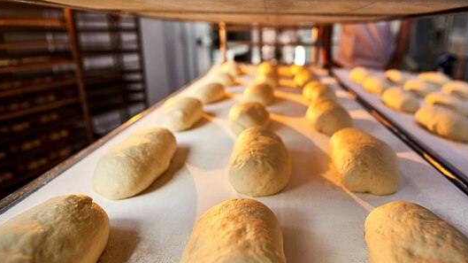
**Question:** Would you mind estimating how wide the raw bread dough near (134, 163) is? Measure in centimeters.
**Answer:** Best guess: 9.3 cm.

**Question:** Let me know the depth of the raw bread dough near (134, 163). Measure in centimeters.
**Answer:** I'd say 66.9 cm.

